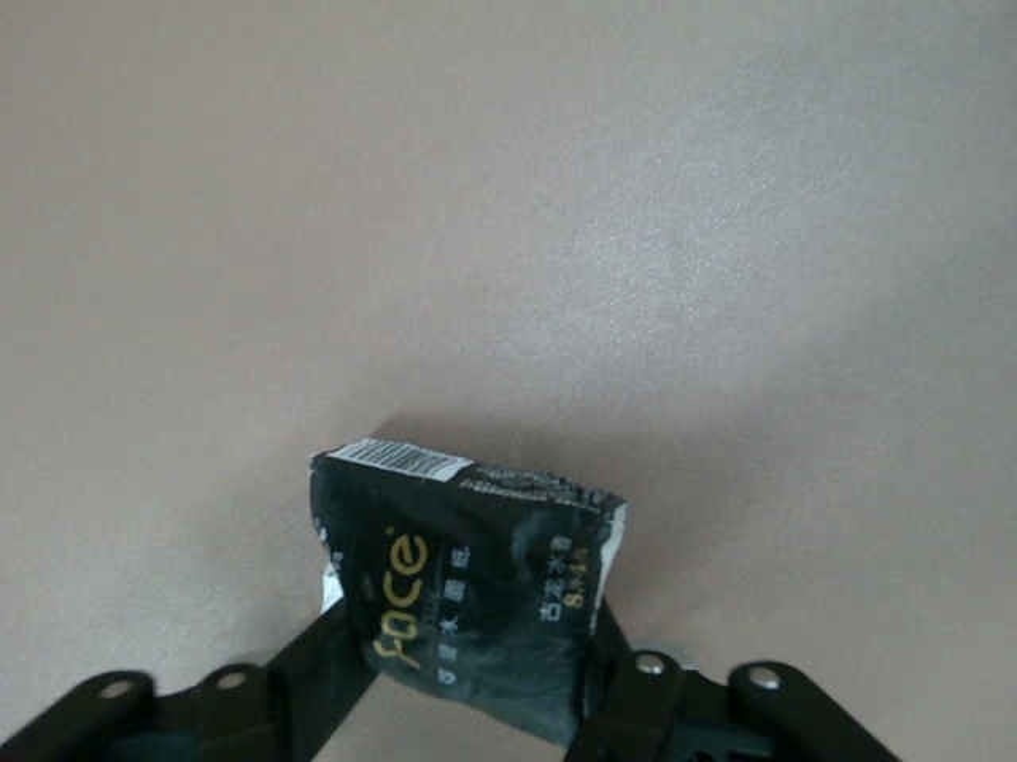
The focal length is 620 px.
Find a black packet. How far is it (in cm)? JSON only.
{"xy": [471, 564], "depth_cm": 11.4}
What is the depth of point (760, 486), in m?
0.148
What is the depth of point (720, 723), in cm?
10.1
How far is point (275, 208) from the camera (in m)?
0.157
